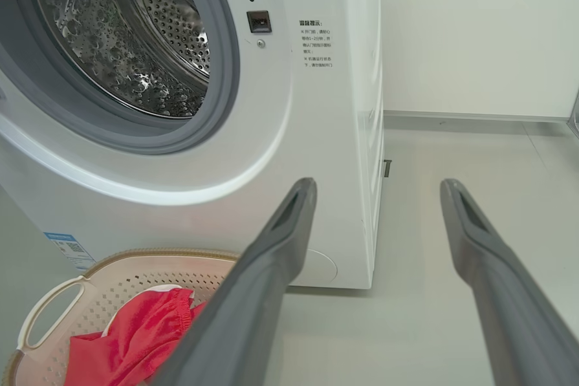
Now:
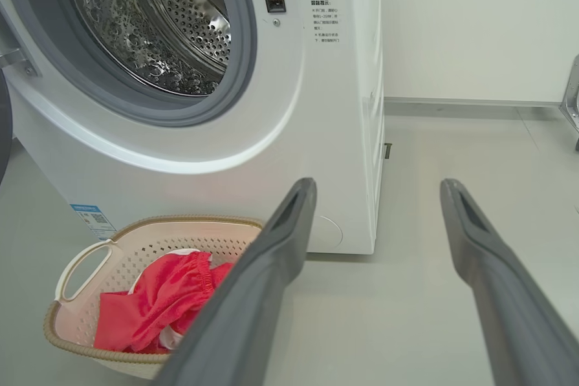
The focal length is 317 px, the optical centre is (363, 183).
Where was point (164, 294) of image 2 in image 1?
[138, 344]
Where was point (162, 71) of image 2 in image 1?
[147, 86]
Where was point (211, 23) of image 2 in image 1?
[201, 35]
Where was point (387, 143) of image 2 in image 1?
[387, 160]
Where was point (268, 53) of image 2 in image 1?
[253, 76]
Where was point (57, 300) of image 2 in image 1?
[20, 349]
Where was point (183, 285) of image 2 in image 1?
[159, 333]
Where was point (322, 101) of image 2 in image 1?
[314, 130]
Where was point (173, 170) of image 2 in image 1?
[151, 200]
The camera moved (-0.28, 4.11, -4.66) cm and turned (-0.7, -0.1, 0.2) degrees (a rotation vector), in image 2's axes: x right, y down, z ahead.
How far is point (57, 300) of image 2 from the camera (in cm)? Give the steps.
In image 1: (20, 349)
Lens distortion: too large to triangulate
Depth ≈ 41.1 cm
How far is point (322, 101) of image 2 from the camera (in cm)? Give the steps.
In image 1: (314, 130)
Lens distortion: small
With the camera's turn undone = (314, 130) rotated by (0.7, 0.1, -0.2) degrees = (314, 126)
Disparity in y = 126 − 101 = 25 px
Pixels from centre = 126 − 183 = -57 px
Depth = (focal length × move down − pixels from centre × move ahead) / disparity = (317 × 4.11 − (-57) × (-4.66)) / 25 = (1302.87 − 265.62) / 25 = 1037.25 / 25 = 41.5 cm
